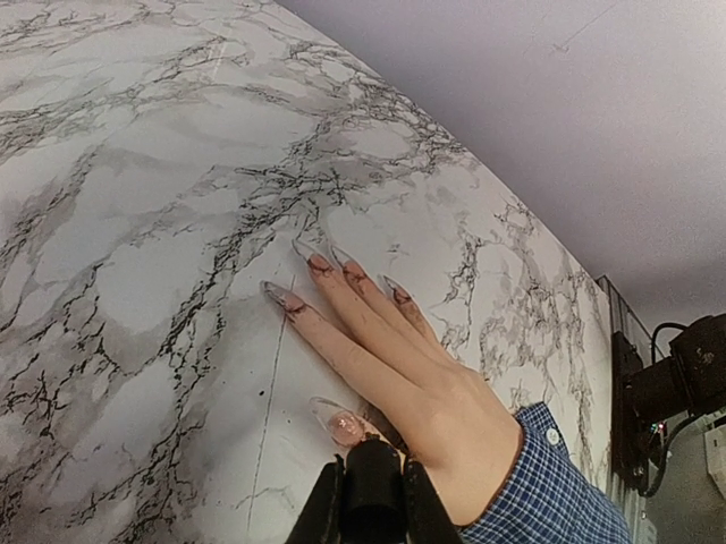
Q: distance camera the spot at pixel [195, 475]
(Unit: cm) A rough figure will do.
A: 12
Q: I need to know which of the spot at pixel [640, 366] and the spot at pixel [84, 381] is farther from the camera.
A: spot at pixel [640, 366]
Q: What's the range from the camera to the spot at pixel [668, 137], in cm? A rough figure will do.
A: 36
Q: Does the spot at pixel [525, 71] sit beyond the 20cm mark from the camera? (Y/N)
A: Y.
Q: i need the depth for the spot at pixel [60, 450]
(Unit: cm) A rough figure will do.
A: 10
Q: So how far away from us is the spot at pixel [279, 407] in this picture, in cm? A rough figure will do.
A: 16
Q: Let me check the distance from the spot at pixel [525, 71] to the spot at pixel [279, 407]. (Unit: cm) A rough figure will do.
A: 46
